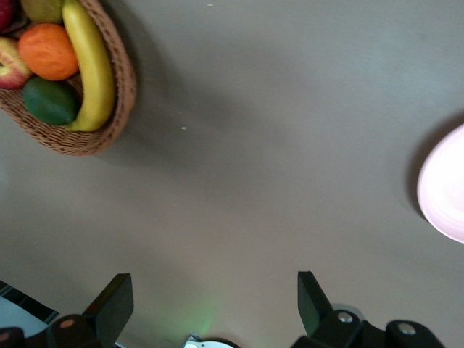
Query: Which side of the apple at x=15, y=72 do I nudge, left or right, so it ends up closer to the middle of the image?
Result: left
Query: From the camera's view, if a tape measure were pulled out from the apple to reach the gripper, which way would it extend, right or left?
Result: right
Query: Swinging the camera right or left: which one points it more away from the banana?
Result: right
